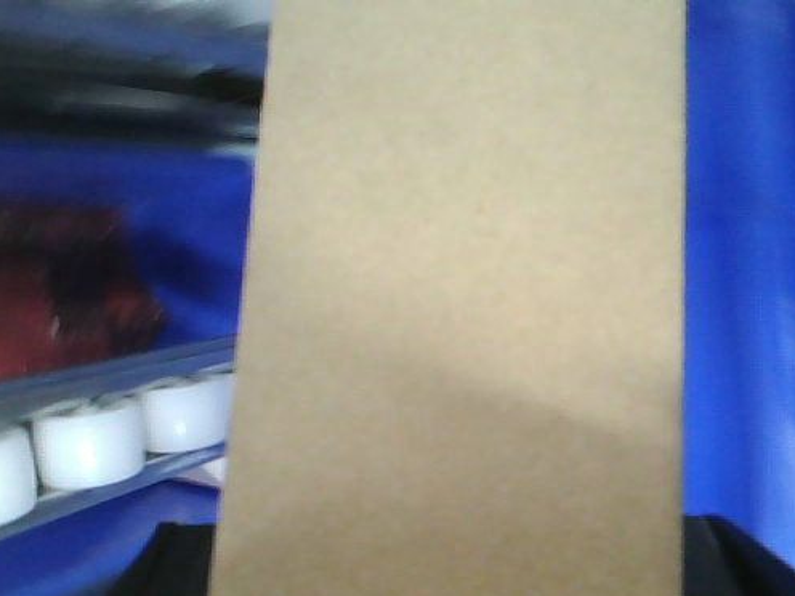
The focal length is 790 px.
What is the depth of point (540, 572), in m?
0.08
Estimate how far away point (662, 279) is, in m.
0.09
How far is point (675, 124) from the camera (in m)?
0.09
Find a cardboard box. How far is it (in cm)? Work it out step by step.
Location: (452, 401)
Endpoints: (237, 382), (681, 386)
Span in the image = √((681 - 237)² + (386 - 382)²) = 444 px
Real span ≈ 4.7 cm
Depth = focal length · real span / span in the image = 790 · 4.7 / 444 = 8.4 cm
